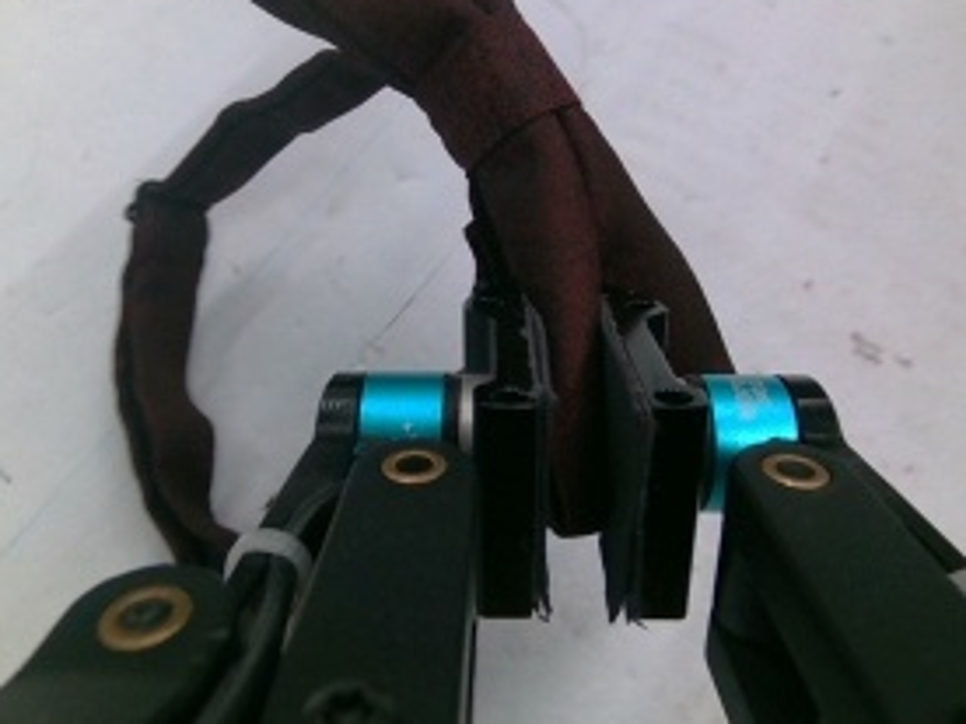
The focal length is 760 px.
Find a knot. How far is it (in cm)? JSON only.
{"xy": [491, 85], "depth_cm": 8.8}
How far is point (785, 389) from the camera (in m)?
0.083
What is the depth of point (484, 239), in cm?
9.6
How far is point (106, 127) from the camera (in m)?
0.198
